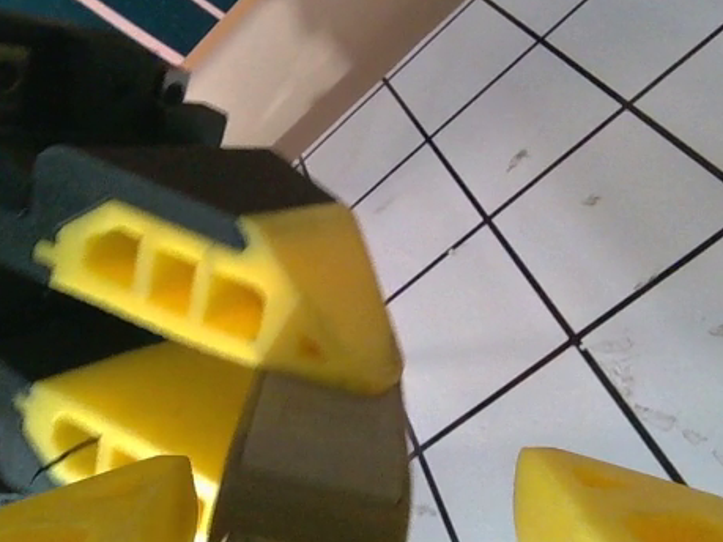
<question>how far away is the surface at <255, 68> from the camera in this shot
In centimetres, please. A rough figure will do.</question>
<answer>56</answer>
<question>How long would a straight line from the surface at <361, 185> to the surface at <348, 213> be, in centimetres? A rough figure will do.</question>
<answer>35</answer>
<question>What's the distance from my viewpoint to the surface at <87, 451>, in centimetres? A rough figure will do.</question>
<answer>12</answer>
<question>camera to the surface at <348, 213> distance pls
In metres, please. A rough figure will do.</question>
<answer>0.13</answer>
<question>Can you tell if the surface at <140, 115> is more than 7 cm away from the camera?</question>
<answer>yep</answer>
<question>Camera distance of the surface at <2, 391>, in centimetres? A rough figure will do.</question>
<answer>12</answer>
